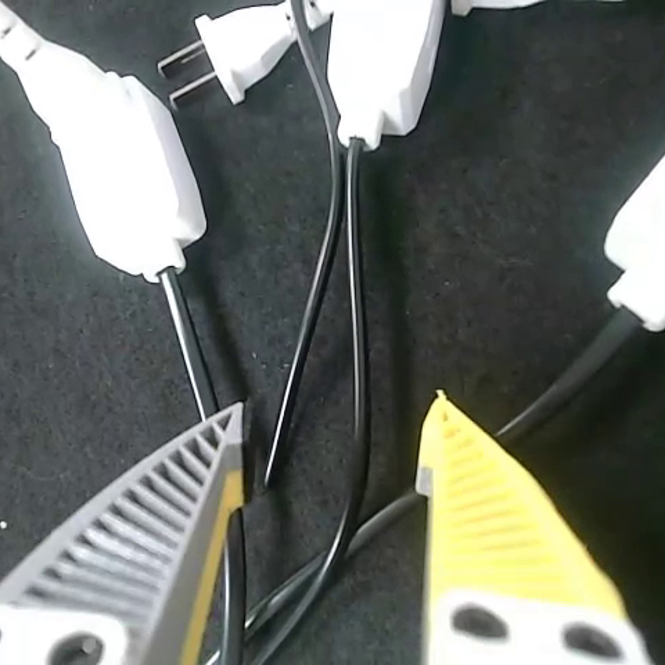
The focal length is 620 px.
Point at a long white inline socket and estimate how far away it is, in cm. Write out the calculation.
Position in the image: (122, 166)
Opposite edges: (59, 149), (154, 95)
Apparent size = √((154 - 59)² + (149 - 95)²) = 109 px
True size ≈ 3.0 cm
Distance from the camera = focal length · true size / apparent size = 620 · 3.0 / 109 = 17.1 cm
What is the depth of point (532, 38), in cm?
15.1
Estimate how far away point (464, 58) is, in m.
0.157
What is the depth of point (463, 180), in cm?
15.1
